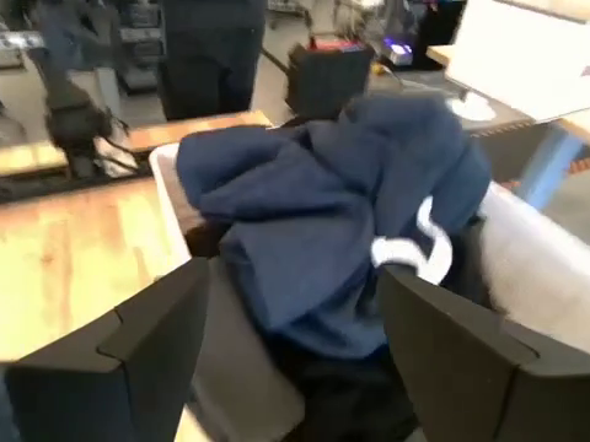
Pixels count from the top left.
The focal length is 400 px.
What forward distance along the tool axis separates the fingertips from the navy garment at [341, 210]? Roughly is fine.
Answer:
approx. 16 cm
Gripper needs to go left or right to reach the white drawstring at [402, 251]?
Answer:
right
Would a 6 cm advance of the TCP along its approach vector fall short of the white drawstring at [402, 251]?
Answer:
yes
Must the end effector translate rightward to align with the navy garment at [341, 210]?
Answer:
yes
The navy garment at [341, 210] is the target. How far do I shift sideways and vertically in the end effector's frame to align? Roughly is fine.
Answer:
5 cm to the right, 3 cm down
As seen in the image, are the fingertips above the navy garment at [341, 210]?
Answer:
no
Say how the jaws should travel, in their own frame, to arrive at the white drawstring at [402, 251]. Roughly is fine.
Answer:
8 cm to the right, 5 cm down, 14 cm forward
